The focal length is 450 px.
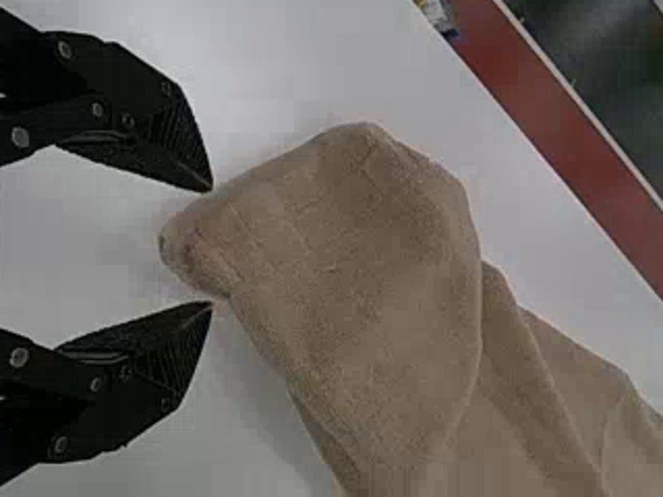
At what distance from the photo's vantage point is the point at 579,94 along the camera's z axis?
8.846ft

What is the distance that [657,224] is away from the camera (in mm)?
2583

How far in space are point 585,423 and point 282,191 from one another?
32.9cm

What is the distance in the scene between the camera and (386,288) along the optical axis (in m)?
0.308

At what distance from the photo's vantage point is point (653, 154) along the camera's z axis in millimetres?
2993

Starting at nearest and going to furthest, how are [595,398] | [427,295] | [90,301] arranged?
[90,301]
[427,295]
[595,398]

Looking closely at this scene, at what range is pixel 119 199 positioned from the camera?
0.892 feet

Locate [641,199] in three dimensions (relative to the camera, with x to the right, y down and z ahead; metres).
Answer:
(1.900, -0.299, 2.582)

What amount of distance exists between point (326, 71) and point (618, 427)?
421 millimetres

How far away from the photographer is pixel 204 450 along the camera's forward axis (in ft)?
0.819

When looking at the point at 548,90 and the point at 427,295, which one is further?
the point at 548,90

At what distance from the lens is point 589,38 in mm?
3209

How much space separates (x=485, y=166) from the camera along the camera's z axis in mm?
457

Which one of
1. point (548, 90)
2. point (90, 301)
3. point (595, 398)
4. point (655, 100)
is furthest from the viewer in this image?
point (655, 100)

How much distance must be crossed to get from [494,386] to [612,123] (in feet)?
10.353

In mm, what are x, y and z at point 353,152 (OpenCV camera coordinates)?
(16, -69, 322)

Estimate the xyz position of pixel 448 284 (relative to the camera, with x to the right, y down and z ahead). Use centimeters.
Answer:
(8.5, 2.6, 31.7)

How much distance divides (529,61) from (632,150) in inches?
39.73

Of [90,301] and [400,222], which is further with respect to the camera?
[400,222]

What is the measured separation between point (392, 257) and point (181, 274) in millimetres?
138

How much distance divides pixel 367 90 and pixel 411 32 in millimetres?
123

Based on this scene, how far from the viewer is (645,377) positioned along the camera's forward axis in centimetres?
46.0

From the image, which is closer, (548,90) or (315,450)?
(315,450)
